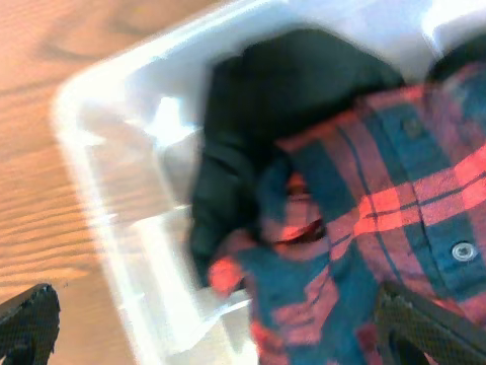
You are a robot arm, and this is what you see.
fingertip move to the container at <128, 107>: left by 6.0 centimeters, up by 1.3 centimeters, forward by 18.0 centimeters
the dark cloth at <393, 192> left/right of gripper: right
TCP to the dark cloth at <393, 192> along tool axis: 10.2 centimeters
